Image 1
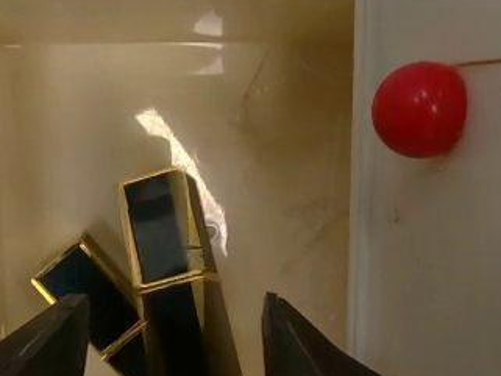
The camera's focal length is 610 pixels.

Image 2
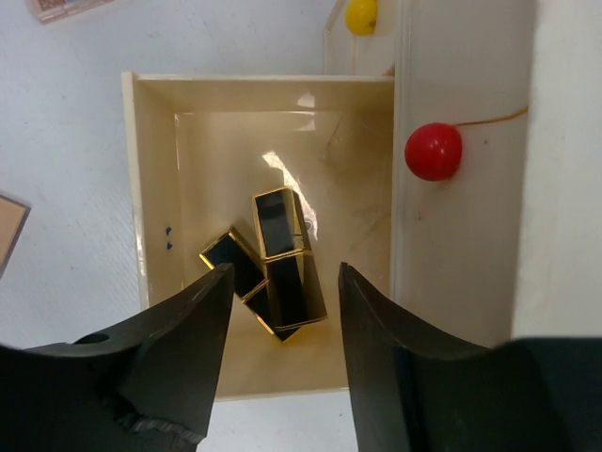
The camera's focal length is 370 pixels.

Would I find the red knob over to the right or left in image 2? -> right
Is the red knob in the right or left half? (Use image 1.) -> right
